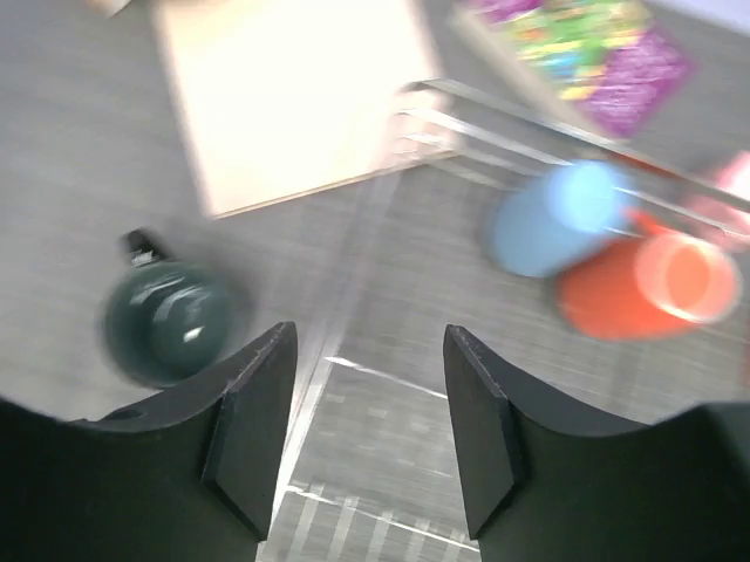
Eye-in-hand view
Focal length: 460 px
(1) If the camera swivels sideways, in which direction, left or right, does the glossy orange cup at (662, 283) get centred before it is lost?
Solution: Right
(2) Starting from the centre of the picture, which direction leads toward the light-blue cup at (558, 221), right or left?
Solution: Right
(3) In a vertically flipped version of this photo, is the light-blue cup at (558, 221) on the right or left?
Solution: Right
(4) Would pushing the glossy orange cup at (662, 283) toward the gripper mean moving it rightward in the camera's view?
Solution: No
